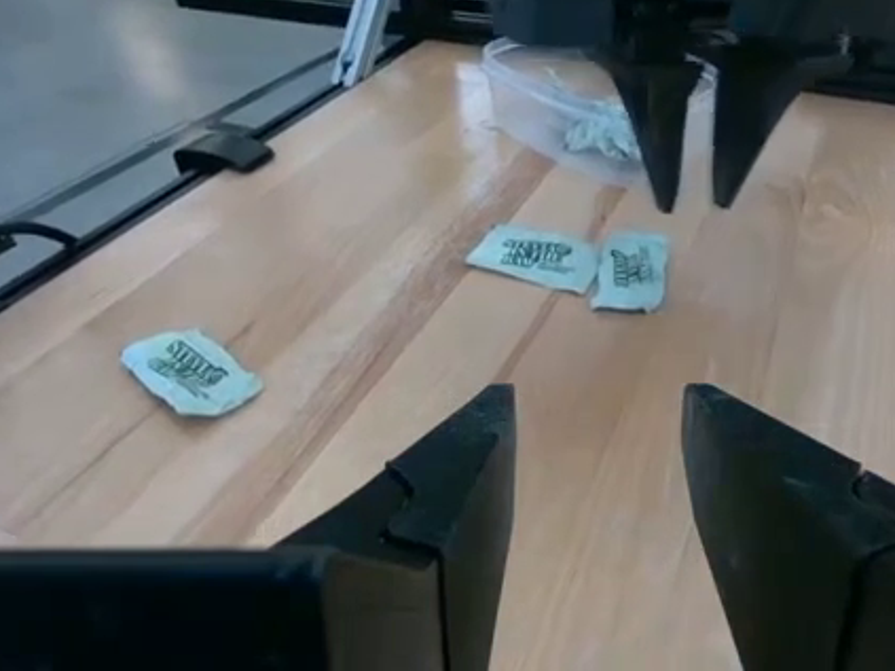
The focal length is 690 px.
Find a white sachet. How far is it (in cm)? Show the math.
Pixel: (549, 259)
Edge pixels: (480, 243), (595, 272)
Apparent size = sqrt((595 - 480)**2 + (272 - 243)**2) = 119 px
Real size ~ 6.0 cm
Depth = focal length * real size / apparent size = 690 * 6.0 / 119 = 34.8 cm
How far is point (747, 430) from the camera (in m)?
0.086
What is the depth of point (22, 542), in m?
0.217
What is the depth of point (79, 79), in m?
2.603
